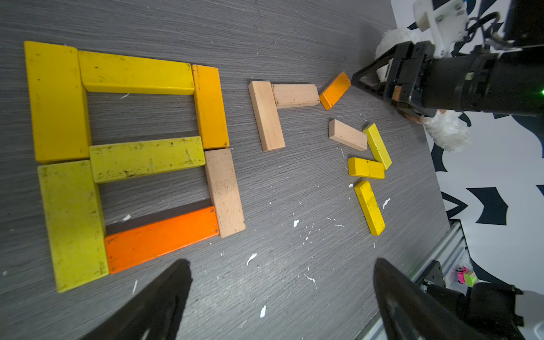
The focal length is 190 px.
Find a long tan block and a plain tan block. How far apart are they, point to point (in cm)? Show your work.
Long tan block: at (221, 181), depth ~ 21.0 cm
Plain tan block: at (263, 102), depth ~ 25.5 cm
Gap in the image plane ~ 10.5 cm
Depth gap = 25.5 - 21.0 = 4.5 cm
Straight-line distance = sqrt(gap in the image plane**2 + depth gap**2) = sqrt(10.5**2 + 4.5**2) = 11.4 cm
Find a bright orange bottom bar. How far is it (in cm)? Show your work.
Position in the image: (133, 247)
Edge pixels: (156, 222), (166, 253)
Size in the image = sqrt((166 - 156)**2 + (253 - 222)**2) = 33 px
True size ~ 2.8 cm
Distance from the camera = focal length * true size / size in the image = 190 * 2.8 / 33 = 16.1 cm
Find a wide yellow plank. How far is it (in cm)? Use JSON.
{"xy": [72, 208], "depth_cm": 14.7}
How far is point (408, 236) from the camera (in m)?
0.42
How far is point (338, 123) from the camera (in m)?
0.33
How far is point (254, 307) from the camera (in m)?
0.22
